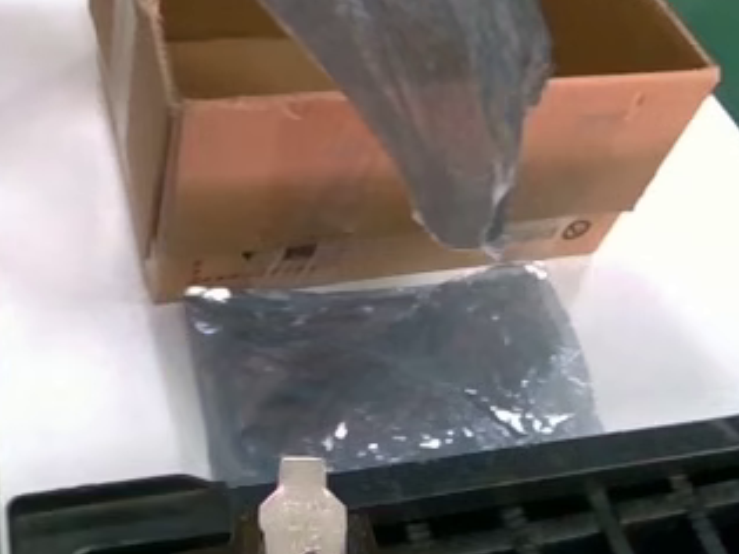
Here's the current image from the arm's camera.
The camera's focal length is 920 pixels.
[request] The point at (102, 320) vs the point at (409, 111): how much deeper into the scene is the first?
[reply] 27.9 cm
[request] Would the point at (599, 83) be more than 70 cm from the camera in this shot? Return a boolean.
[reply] false
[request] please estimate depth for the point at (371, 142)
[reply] 47.8 cm
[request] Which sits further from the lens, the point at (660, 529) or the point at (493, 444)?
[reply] the point at (493, 444)
